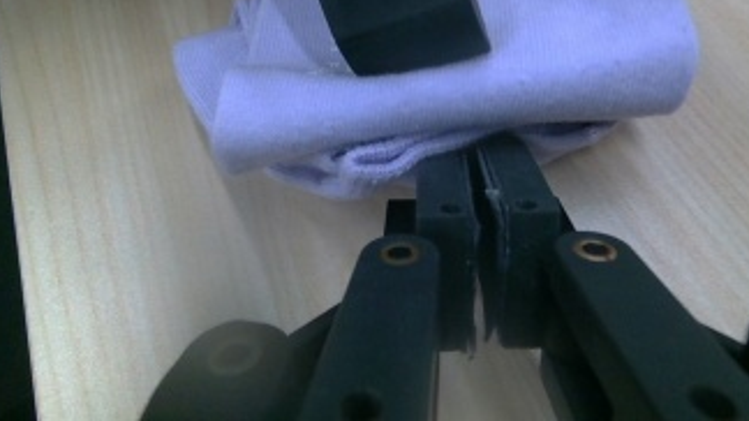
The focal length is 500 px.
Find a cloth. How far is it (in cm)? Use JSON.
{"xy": [588, 65], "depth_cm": 7.7}
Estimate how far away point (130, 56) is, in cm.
14.4
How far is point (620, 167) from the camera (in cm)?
11.3
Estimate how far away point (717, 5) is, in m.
0.129
